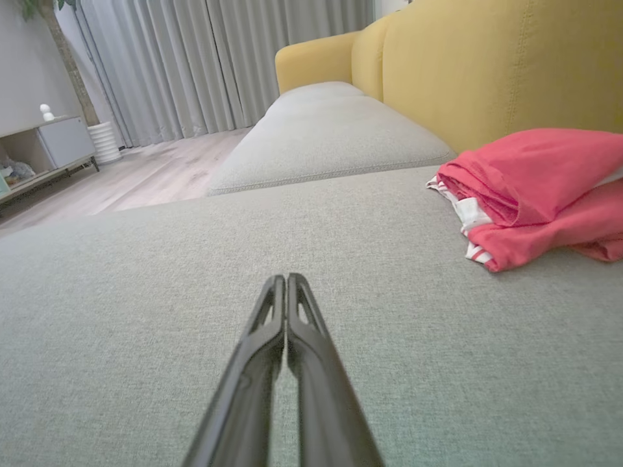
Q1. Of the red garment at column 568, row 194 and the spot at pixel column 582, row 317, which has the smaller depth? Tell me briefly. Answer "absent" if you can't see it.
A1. The closer one is the spot at pixel column 582, row 317.

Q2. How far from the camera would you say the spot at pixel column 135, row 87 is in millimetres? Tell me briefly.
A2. About 3521 millimeters from the camera.

